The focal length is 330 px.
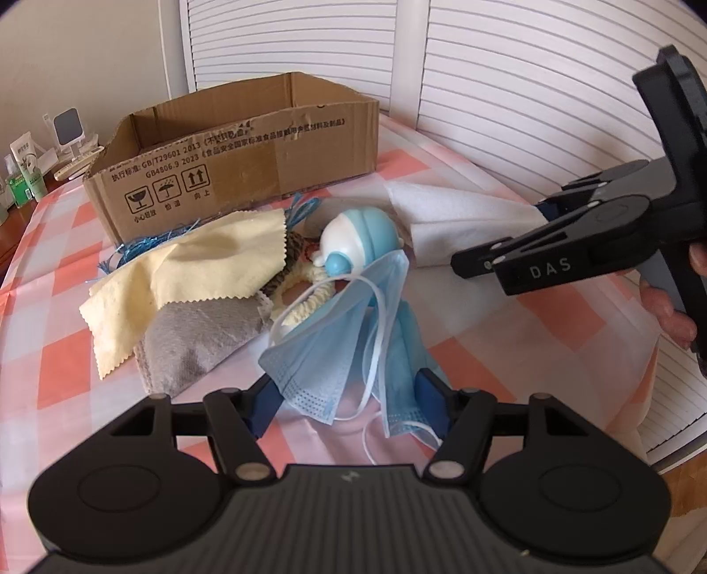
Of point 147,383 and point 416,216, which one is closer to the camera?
point 147,383

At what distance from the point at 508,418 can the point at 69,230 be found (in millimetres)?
418

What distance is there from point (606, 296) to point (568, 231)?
0.13 m

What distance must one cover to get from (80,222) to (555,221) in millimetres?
432

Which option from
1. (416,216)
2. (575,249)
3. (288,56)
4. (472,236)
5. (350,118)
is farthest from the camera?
(288,56)

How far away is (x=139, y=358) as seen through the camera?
0.17m

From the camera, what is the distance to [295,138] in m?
0.24

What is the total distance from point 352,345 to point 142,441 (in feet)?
0.32

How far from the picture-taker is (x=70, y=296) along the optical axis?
202 millimetres

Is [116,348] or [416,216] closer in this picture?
[116,348]

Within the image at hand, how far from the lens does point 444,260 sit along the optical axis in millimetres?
219

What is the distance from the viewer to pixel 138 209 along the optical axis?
0.21m

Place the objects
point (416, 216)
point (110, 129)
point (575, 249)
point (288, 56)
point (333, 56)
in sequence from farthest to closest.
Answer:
point (110, 129) > point (288, 56) > point (333, 56) > point (416, 216) > point (575, 249)

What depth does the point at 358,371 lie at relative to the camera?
0.15 metres

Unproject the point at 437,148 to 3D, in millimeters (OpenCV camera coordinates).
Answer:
(108, -184, 364)

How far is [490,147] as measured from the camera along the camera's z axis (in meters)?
0.40

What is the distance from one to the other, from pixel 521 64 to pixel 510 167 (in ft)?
0.50

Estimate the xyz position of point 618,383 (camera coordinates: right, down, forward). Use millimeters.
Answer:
(176, 56, 155)

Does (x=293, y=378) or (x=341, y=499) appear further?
(x=293, y=378)

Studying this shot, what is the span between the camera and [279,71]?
57.9 centimetres

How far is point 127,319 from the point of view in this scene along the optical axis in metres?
0.17

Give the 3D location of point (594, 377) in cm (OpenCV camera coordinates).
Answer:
(15.3, 5.0, 15.9)

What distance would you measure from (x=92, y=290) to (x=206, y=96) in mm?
321
